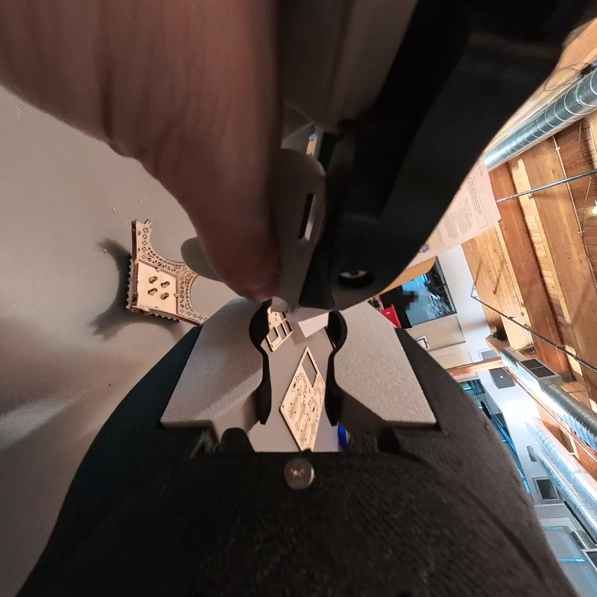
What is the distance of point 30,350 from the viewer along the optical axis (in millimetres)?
126

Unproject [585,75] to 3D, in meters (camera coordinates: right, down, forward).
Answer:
(2.190, -1.703, 1.914)

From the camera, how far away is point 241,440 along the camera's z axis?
0.190 ft

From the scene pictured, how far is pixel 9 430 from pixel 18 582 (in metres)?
0.058

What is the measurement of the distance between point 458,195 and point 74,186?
69.0 centimetres

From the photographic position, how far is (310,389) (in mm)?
411

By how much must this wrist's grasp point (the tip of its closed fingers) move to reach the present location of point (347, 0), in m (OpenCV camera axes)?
(0.005, -0.019, -0.125)

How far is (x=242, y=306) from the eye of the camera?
4.12 inches

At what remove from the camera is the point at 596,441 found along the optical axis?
123.82 inches

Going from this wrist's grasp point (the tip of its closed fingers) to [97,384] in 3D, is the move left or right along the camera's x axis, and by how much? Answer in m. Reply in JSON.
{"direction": "left", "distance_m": 0.118}

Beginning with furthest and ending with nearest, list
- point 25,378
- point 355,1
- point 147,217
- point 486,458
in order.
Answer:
point 147,217, point 25,378, point 486,458, point 355,1

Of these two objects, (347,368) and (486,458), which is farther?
(347,368)

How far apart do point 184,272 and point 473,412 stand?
0.749 feet

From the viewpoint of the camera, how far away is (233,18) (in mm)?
31

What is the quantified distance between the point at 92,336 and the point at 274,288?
0.137 meters

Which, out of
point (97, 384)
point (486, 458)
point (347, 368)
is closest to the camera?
point (486, 458)

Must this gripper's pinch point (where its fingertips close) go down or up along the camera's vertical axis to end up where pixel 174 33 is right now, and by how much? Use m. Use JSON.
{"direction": "up", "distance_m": 0.017}

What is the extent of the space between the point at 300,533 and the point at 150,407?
0.154 feet

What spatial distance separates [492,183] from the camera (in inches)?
167.93

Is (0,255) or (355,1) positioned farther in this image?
(0,255)

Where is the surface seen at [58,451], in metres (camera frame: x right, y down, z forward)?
(-0.118, 0.075, 0.123)

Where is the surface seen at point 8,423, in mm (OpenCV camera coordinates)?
(-130, 56, 112)

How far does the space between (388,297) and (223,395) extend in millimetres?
2907

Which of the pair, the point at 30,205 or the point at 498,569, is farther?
the point at 30,205

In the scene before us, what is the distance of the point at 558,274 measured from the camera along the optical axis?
3706 mm

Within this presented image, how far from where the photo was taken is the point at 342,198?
4.1 cm

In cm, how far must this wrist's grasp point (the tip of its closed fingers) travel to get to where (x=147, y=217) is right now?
16.5
